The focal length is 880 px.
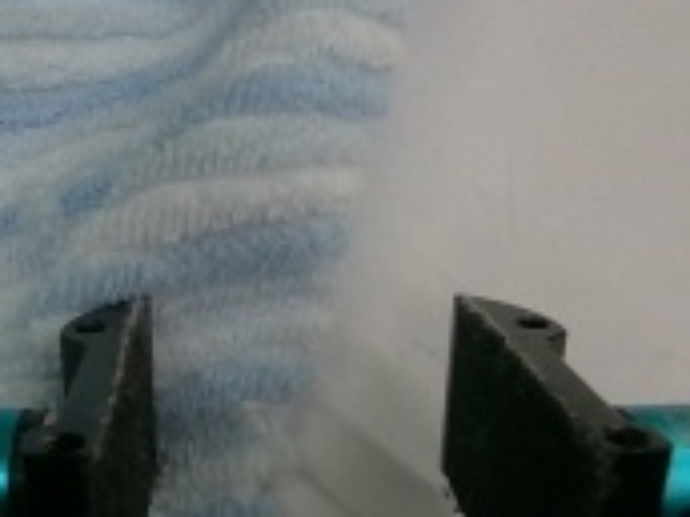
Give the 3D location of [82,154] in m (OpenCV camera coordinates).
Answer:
(-0.036, -0.014, 0.117)

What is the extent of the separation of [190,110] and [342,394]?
0.04 m

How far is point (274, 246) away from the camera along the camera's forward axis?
10.4 cm

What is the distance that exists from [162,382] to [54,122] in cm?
4.6

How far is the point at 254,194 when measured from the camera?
106mm

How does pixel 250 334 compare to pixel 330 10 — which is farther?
pixel 330 10

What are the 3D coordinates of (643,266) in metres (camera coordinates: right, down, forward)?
(0.042, 0.002, 0.133)

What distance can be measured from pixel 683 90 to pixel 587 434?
94 millimetres

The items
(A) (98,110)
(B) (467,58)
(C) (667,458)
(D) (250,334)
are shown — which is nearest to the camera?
(C) (667,458)

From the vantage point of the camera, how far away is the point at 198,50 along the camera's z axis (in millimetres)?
129

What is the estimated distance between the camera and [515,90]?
0.15 metres

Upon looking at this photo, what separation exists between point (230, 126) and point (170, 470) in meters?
0.04

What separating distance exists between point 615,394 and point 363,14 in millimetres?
64

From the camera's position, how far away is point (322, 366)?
11.7cm

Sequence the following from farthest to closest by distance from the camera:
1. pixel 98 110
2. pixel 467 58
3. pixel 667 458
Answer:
pixel 467 58 → pixel 98 110 → pixel 667 458

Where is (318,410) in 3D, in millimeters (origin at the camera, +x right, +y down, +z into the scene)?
(-4, 20, 114)

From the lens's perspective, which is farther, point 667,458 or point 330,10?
point 330,10

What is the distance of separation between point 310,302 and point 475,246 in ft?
0.11

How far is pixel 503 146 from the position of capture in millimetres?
140

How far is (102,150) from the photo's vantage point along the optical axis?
11.7 cm

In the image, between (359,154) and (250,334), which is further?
(359,154)

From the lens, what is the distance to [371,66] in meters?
0.13

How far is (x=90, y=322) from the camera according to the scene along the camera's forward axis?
91 millimetres
